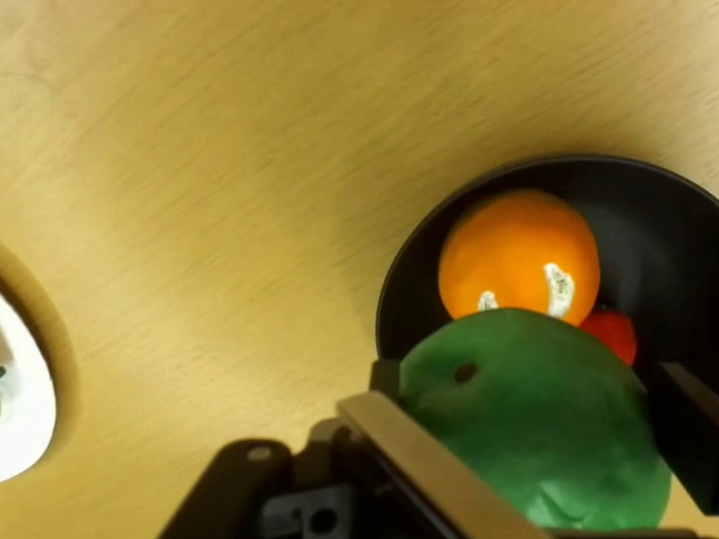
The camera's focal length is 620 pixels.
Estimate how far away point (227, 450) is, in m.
0.11
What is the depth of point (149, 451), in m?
0.45
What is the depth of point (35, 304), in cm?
39.5
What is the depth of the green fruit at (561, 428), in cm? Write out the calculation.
Physical span ≈ 6.8 cm
Opposite edges: (445, 326), (661, 516)
Apparent span = √((661 - 445)² + (516 - 326)²) = 288 px
Depth = focal length · physical span / apparent span = 620 · 6.8 / 288 = 14.6 cm
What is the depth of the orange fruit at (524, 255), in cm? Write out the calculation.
Physical span ≈ 6.8 cm
Opposite edges: (442, 251), (597, 259)
Apparent span = √((597 - 442)² + (259 - 251)²) = 155 px
Depth = focal length · physical span / apparent span = 620 · 6.8 / 155 = 27.2 cm
